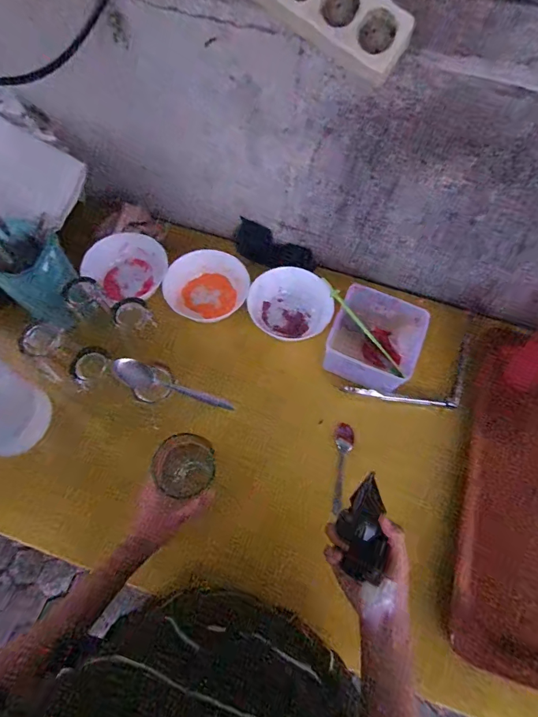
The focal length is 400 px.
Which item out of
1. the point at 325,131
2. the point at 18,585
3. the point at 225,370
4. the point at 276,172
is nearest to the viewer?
the point at 325,131

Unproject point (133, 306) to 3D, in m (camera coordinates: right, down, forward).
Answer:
(-0.196, -0.075, 0.577)

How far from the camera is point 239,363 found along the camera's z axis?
2.333 ft

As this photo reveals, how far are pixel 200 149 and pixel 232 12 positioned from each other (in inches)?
7.95

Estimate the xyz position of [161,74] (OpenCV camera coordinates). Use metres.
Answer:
(-0.143, -0.381, 0.534)

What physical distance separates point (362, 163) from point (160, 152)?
1.051 ft

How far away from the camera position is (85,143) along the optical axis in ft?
2.126

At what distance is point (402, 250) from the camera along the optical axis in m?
0.681

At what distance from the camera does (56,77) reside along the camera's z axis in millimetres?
594

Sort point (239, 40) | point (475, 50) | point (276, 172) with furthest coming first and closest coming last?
point (276, 172), point (239, 40), point (475, 50)

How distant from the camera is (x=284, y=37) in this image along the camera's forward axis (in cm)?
44.9

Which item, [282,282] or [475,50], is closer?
[475,50]

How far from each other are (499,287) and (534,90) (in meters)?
0.314

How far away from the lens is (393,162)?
1.789 ft

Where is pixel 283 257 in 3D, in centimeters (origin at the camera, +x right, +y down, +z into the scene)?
(2.9, -19.7, 77.6)

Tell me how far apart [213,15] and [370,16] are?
0.593 ft

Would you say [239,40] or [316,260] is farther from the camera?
[316,260]

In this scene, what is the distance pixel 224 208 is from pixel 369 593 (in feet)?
2.001

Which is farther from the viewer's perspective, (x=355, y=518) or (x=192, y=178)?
(x=192, y=178)

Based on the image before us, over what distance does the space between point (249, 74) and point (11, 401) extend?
53.1 cm

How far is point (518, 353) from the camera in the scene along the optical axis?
66.2cm

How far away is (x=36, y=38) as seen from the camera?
671 mm

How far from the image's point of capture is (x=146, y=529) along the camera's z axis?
511mm
